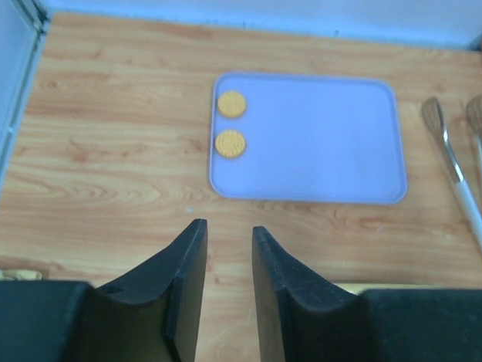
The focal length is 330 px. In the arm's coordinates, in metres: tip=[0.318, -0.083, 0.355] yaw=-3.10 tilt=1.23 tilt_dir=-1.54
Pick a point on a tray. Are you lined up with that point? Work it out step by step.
Tray: at (318, 121)
Spot straight below the gripper: (220, 286)
Gap right in the picture ≈ 0.154 m
Gap up in the picture ≈ 0.265 m
Picture right, in the arm's axes = (cos(yaw), sin(yaw)) = (cos(-3.10), sin(-3.10)) = (-0.999, -0.042)
Picture up, in the arm's axes = (-sin(yaw), cos(yaw)) = (0.042, -0.999)
Move = gap right × picture right + gap up × picture up = 0.154 × (-0.999, -0.042) + 0.265 × (0.042, -0.999) = (-0.143, -0.271) m
New position = tip + move = (0.318, -0.083) + (-0.143, -0.271) = (0.175, -0.354) m
Length of the move = √((-0.143)² + (-0.271)²) = 0.306 m
Lined up (within 0.02 m)? 0.306 ≥ 0.02, so no
